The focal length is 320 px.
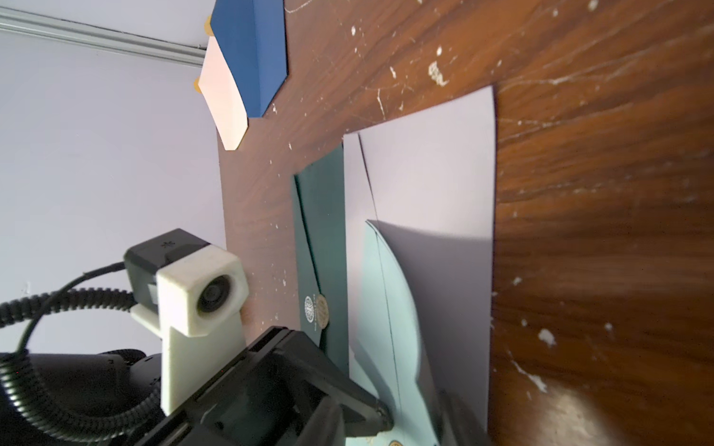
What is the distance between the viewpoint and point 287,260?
0.342 meters

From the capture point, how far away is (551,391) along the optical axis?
96 mm

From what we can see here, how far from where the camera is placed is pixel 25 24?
698 millimetres

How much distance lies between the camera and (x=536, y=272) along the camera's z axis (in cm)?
10.0

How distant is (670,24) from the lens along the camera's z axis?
0.232 ft

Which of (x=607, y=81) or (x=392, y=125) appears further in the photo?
(x=392, y=125)

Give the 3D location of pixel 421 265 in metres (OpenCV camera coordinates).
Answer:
(0.032, 0.019, 0.149)

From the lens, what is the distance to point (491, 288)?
0.381 feet

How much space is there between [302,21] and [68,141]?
701 mm

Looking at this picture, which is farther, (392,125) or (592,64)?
(392,125)

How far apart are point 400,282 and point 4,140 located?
35.06 inches

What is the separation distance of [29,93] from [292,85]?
2.366 ft

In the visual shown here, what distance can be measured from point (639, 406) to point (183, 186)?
88.1 centimetres

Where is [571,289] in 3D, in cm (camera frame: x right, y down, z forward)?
(6.4, 1.9, 9.1)

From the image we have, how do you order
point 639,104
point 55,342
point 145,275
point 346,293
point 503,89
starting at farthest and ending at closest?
point 55,342 > point 346,293 > point 145,275 > point 503,89 > point 639,104

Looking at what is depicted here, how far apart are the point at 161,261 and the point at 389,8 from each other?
16.8 cm

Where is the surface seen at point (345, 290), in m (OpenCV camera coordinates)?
(-0.006, 0.043, 0.216)

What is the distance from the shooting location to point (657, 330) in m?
0.073

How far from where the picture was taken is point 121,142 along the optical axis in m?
0.756

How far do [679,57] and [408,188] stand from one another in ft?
0.335

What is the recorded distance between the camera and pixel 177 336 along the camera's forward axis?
0.165 metres

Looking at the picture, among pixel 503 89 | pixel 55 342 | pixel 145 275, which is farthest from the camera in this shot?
pixel 55 342

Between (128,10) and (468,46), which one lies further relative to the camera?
(128,10)
